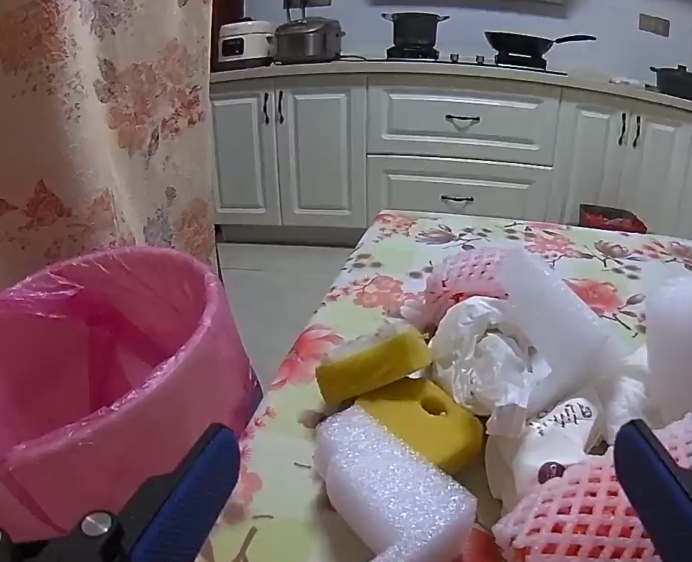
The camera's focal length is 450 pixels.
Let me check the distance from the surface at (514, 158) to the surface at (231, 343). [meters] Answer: 1.599 meters
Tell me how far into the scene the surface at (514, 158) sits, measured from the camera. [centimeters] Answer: 161.4 centimeters
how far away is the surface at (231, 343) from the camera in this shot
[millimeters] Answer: 278 millimeters
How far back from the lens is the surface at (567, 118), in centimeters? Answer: 148.9 centimeters
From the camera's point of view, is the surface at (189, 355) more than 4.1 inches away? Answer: yes
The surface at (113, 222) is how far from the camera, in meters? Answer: 0.421 meters
